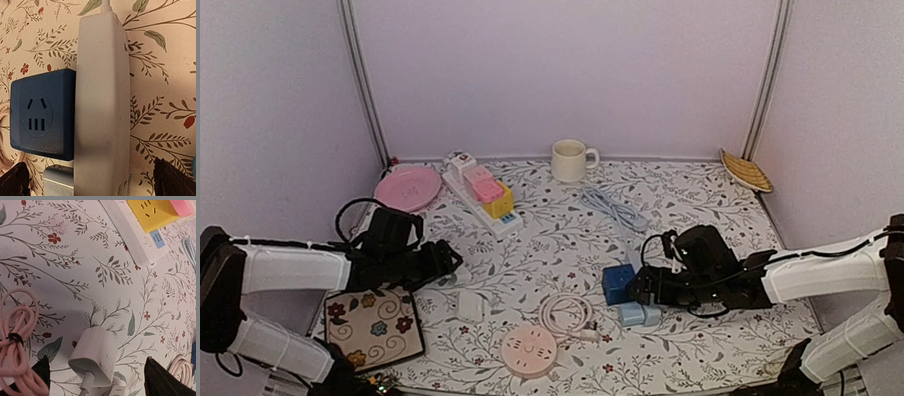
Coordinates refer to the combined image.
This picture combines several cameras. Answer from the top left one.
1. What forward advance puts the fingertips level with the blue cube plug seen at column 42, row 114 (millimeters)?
22 millimeters forward.
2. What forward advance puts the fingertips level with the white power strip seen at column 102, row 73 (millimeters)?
28 millimeters forward.
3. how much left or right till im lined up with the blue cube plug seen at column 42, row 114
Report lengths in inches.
Estimate: 1.3 inches to the left.
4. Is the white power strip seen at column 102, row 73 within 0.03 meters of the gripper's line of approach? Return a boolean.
false
